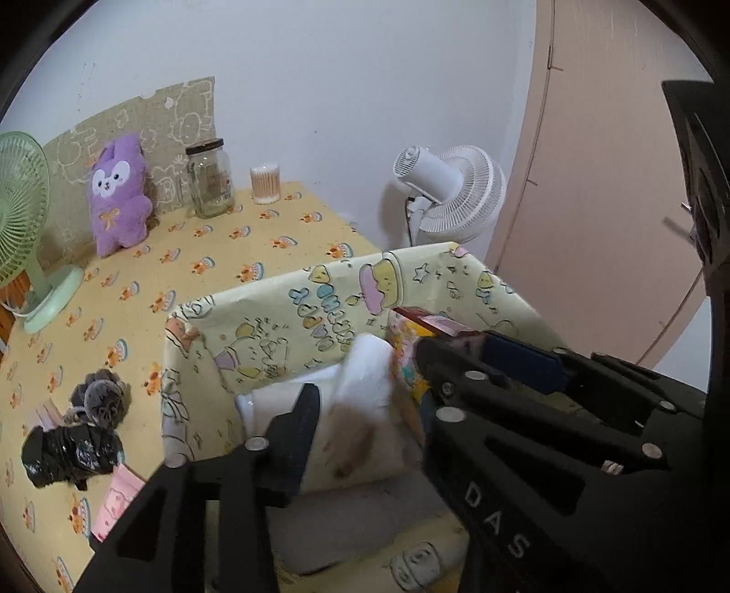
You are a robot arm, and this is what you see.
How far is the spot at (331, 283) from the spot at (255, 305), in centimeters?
4.6cm
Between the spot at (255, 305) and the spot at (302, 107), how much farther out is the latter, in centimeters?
33.2cm
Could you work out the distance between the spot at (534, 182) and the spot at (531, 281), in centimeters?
41.9cm
